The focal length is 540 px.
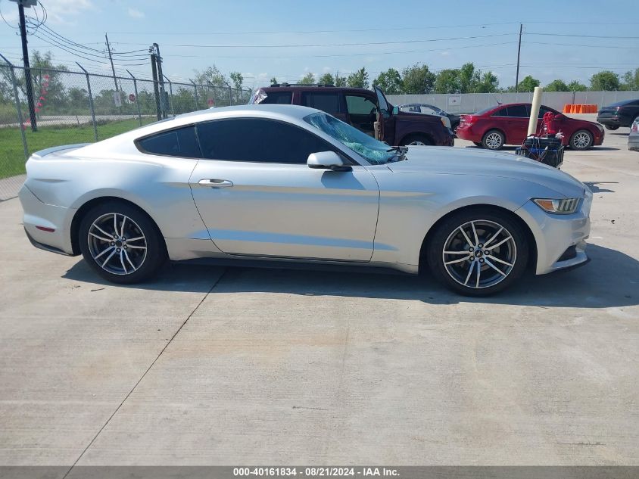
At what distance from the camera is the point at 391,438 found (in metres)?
2.70

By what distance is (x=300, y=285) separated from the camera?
15.5 feet

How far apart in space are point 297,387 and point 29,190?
3308mm

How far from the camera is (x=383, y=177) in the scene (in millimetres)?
4273

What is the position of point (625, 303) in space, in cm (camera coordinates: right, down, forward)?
(243, 51, 426)

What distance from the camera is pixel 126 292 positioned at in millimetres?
4693

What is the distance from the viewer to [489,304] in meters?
4.27

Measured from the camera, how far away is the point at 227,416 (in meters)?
2.90

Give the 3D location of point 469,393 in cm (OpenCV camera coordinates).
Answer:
(86, 88, 307)

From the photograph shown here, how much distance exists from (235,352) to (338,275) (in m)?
1.63

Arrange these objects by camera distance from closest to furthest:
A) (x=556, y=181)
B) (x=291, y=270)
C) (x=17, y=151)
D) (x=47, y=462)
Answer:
(x=47, y=462) < (x=556, y=181) < (x=291, y=270) < (x=17, y=151)

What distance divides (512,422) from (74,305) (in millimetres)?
3463

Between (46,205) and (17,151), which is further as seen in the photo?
(17,151)

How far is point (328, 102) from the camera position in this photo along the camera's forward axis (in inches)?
418

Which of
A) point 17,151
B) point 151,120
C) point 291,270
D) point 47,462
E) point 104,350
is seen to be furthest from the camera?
point 151,120

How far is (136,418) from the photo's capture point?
9.52 feet

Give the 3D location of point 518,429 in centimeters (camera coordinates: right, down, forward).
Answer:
(102, 97, 275)

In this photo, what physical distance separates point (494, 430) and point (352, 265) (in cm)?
198

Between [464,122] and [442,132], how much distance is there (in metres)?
5.61

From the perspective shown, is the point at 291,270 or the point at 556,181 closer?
the point at 556,181

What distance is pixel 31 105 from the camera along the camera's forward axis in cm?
1562

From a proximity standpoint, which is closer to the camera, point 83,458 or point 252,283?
point 83,458

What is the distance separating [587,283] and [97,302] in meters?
4.22
